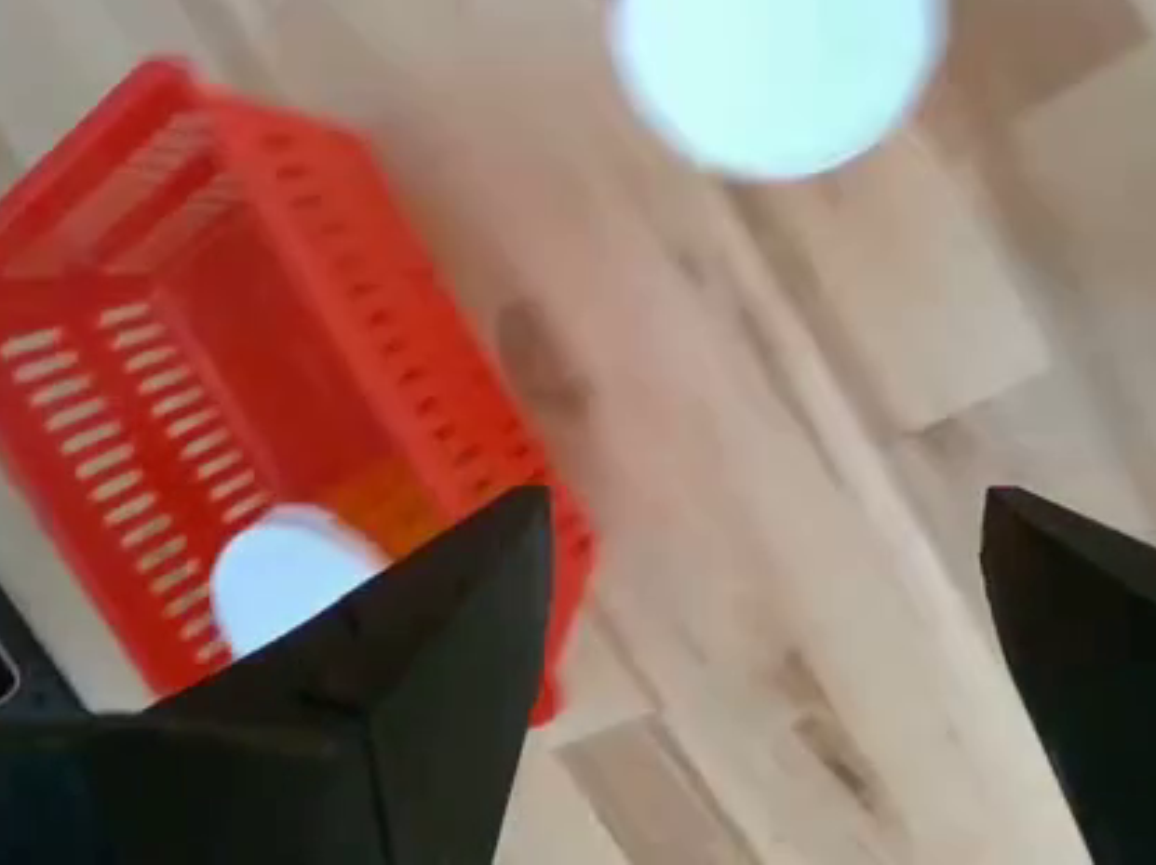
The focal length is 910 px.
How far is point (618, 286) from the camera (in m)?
0.217
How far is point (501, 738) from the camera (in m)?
0.086
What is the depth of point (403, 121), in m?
0.223
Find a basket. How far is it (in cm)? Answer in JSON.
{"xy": [210, 352], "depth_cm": 26.2}
